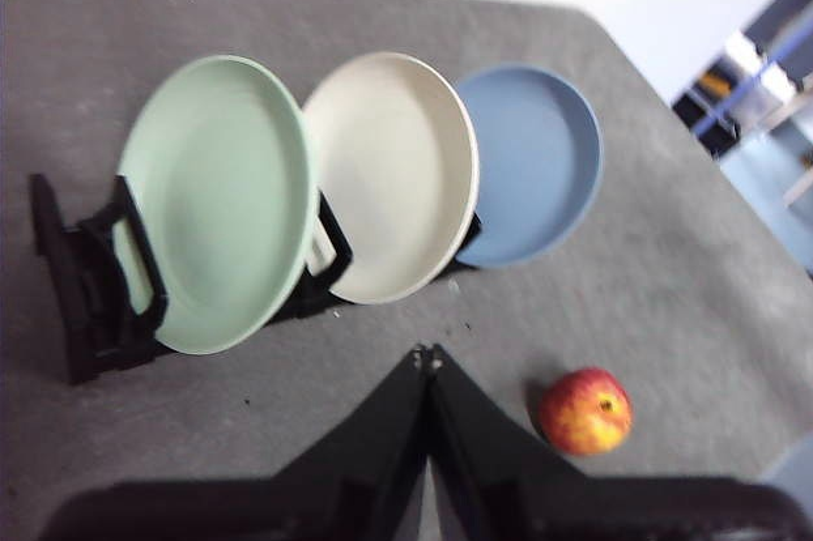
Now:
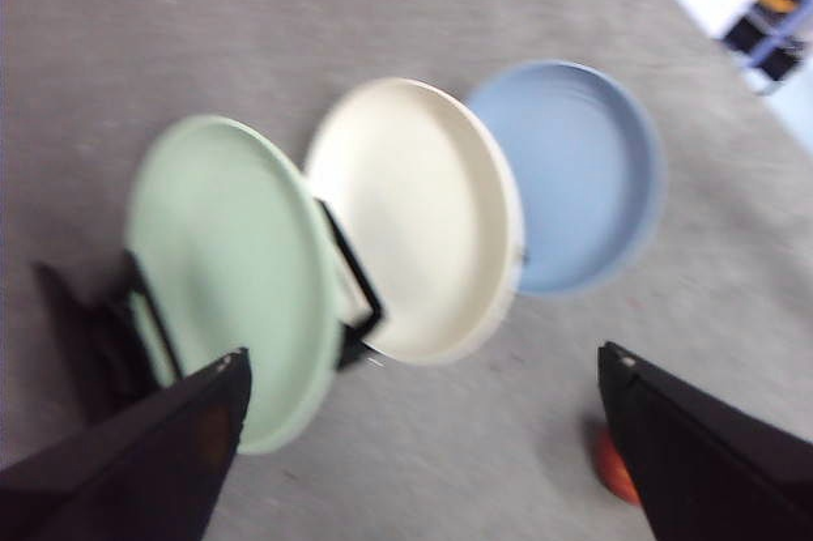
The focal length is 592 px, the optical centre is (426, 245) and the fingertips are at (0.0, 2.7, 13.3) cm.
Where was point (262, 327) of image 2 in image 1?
[239, 249]
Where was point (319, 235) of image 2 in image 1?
[307, 162]
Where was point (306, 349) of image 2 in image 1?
[276, 270]
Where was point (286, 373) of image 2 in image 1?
[255, 290]
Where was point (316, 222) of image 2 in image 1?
[307, 150]
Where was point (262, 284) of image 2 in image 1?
[243, 211]
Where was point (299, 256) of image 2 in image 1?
[284, 184]
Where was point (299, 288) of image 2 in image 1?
[279, 209]
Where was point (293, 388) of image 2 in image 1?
[259, 303]
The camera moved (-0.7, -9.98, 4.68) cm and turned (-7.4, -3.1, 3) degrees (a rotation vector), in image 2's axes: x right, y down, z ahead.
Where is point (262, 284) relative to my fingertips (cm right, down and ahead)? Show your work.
Same point in image 1: (243, 211)
Lens distortion: small
With the camera's turn undone = (243, 211) rotated by (7.4, 3.1, -3) degrees = (272, 143)
Shift in y = 143 − 284 = -141 px
Pixels from centre = 143 − 245 = -102 px
Depth = (focal length × move down − pixels from centre × move ahead) ÷ shift = (592 × (-9.98) − (-102) × 4.68) ÷ (-141) = (-5908.16 − (-477.36)) ÷ (-141) = -5430.8 ÷ (-141) = 38.5 cm
Right of the camera = (x − centre x) × depth ÷ focal length = (262 − 426) × 38.5 ÷ 592 = -10.7 cm
Down from the camera = (y − centre y) × depth ÷ focal length = (284 − 245) × 38.5 ÷ 592 = 2.5 cm
From the fingertips = (right, down, depth) − fingertips = (-10.7, 2.5, 38.5) − (0.0, 2.7, 13.3) = (-10.7, -0.2, 25.2) cm
Between the fingers? no
